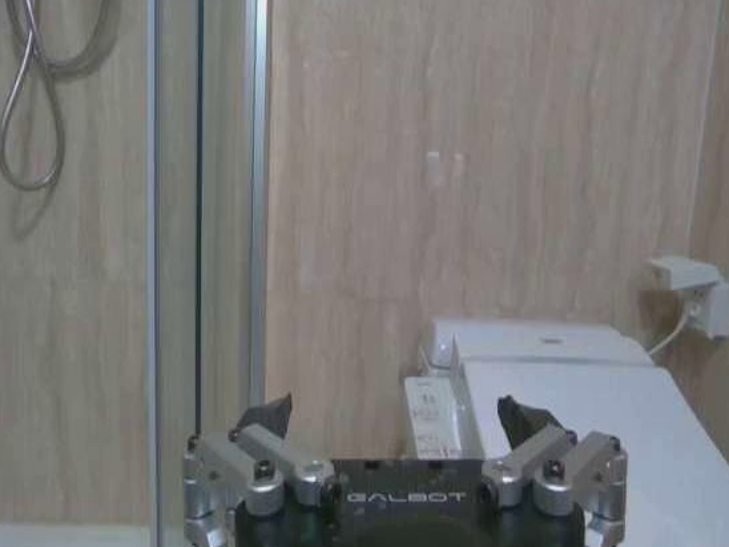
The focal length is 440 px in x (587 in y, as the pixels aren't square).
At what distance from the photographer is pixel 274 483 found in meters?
0.113

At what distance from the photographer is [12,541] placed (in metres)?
1.019

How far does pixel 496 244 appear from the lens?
3.469ft

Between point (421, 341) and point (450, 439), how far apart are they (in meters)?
0.369

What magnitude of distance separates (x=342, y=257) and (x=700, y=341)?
2.929ft

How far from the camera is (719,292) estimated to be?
95.5 centimetres

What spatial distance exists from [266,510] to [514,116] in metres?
1.042

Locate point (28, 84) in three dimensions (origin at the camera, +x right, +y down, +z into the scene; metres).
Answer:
(-0.706, -0.298, 0.934)

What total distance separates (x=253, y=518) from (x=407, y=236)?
94.2 cm

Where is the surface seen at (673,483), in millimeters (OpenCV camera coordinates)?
(432, 220, 587)

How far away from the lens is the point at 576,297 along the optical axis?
1.086m

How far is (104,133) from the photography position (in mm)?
966

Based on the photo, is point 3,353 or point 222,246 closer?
point 222,246

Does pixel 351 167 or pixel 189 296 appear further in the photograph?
pixel 351 167

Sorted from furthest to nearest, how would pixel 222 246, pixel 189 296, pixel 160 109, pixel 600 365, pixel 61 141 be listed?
pixel 61 141 > pixel 222 246 > pixel 600 365 > pixel 189 296 > pixel 160 109

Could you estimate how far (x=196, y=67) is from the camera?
59.9cm

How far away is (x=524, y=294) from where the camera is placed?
1.077m
